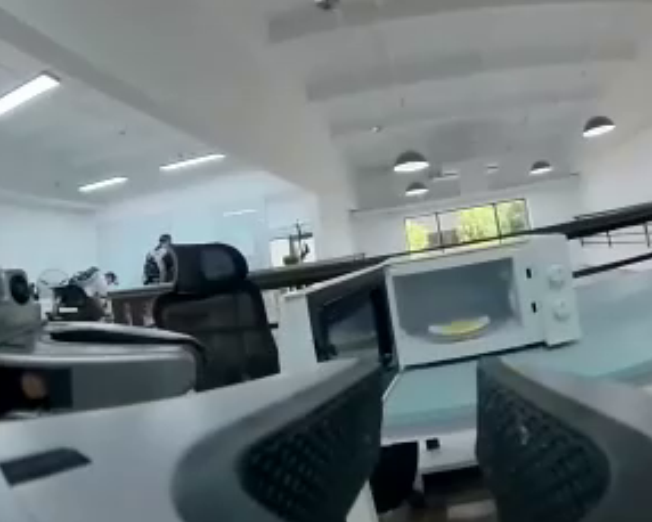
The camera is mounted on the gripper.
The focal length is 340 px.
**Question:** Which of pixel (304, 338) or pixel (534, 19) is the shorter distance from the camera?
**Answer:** pixel (304, 338)

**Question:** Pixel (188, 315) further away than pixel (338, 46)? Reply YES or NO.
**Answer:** NO

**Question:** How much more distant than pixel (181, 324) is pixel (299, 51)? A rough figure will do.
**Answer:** 2.9 m

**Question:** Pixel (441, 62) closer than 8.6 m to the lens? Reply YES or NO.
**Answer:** YES

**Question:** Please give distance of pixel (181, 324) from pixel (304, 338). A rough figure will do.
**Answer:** 0.7 m

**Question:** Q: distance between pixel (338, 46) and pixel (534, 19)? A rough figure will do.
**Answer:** 2.7 m

